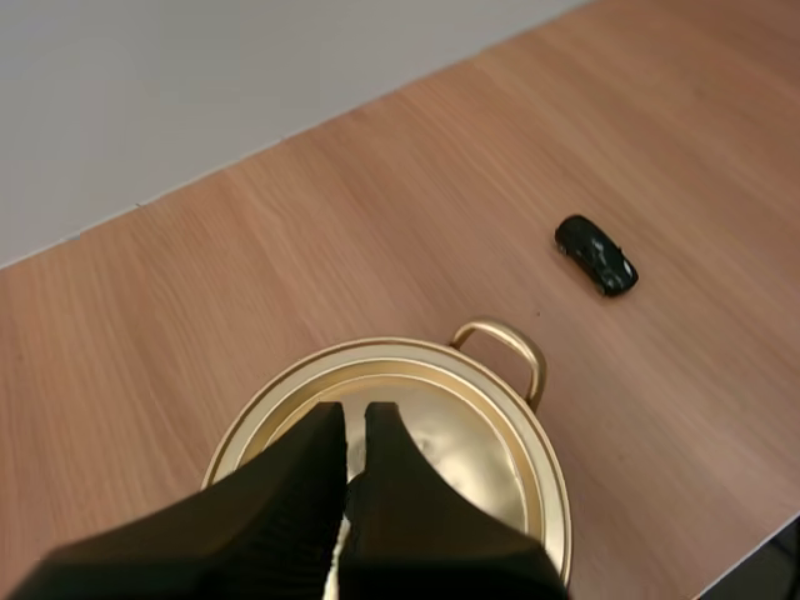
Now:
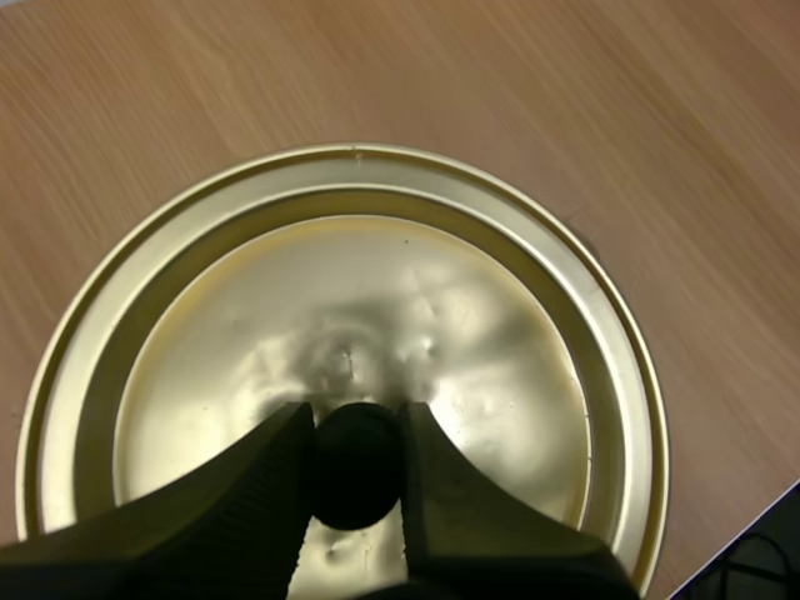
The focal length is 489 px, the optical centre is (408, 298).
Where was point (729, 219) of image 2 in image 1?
[687, 305]
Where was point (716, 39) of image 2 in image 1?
[669, 160]
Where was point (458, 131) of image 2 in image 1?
[449, 255]
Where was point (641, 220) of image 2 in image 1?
[605, 312]
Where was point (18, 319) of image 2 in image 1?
[139, 408]
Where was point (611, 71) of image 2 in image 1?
[576, 196]
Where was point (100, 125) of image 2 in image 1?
[199, 273]
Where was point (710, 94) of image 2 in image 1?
[666, 204]
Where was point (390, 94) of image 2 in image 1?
[398, 232]
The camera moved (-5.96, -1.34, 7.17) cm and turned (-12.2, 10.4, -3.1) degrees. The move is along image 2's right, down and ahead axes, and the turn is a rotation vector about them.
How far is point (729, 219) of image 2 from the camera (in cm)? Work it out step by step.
Same point in image 1: (687, 305)
Lens distortion: small
Corrected for the turn = (687, 305) rotated by (12.2, -10.4, 3.1) degrees = (584, 215)
Disparity in x = 584 - 729 = -145 px
Pixels from centre = 584 - 408 = 176 px
Depth = (focal length * move right - pixels from centre * move ahead) / disparity = (489 * (-5.96) - 176 * 7.17) / (-145) = (-2914.44 - 1261.92) / (-145) = -4176.36 / (-145) = 28.8 cm
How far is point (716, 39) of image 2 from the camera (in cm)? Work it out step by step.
Same point in image 1: (669, 160)
Lens distortion: small
Corrected for the turn = (669, 160) rotated by (12.2, -10.4, 3.1) degrees = (589, 68)
Disparity in x = 589 - 716 = -127 px
Pixels from centre = 589 - 408 = 181 px
Depth = (focal length * move right - pixels from centre * move ahead) / disparity = (489 * (-5.96) - 181 * 7.17) / (-127) = (-2914.44 - 1297.77) / (-127) = -4212.21 / (-127) = 33.2 cm
